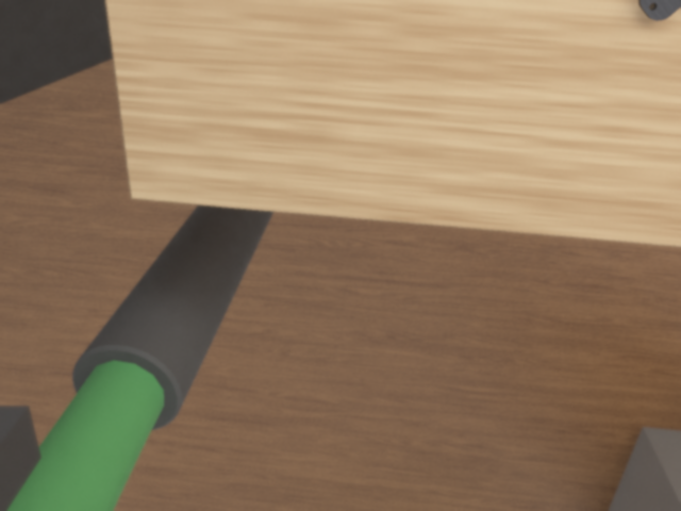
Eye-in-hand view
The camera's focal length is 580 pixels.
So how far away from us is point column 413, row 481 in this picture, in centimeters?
175.3 cm
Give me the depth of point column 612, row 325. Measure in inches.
56.3 in
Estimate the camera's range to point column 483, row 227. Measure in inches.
15.3 in
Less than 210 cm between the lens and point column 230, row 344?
yes
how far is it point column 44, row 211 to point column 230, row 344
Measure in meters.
0.571 m
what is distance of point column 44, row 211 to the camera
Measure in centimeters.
142.7 cm
